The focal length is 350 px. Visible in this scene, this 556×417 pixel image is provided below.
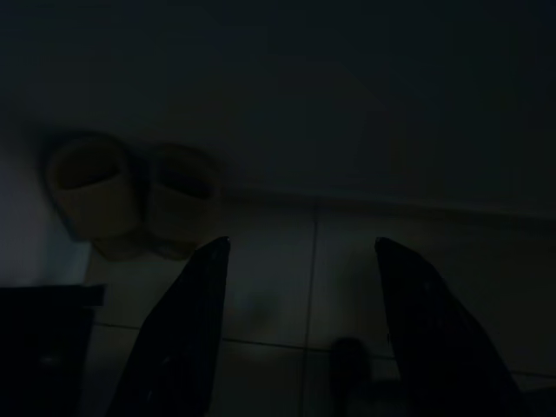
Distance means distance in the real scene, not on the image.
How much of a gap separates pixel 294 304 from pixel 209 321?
54.9 centimetres

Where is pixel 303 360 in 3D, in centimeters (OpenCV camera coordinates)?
(4.7, 25.6, 59.2)

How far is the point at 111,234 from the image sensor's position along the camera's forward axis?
51.4 cm

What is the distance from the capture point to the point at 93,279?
613mm

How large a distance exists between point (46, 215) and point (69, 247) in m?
0.082

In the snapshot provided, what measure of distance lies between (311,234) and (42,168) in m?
0.431

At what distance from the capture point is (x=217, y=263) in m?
0.096

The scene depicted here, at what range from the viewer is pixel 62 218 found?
49.7cm

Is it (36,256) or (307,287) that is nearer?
(36,256)

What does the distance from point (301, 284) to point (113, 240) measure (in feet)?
1.056

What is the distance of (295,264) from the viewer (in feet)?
2.071

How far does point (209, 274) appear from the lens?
0.089 meters

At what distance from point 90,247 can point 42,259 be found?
121 millimetres

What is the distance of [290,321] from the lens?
1.986 ft

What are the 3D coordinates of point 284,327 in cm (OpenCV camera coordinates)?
(1.4, 20.3, 60.3)

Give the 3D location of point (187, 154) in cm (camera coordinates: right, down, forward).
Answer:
(-12.3, -7.8, 48.3)

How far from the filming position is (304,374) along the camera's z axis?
587 millimetres

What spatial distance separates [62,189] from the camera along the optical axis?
45.0 centimetres

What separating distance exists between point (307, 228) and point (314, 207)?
44mm
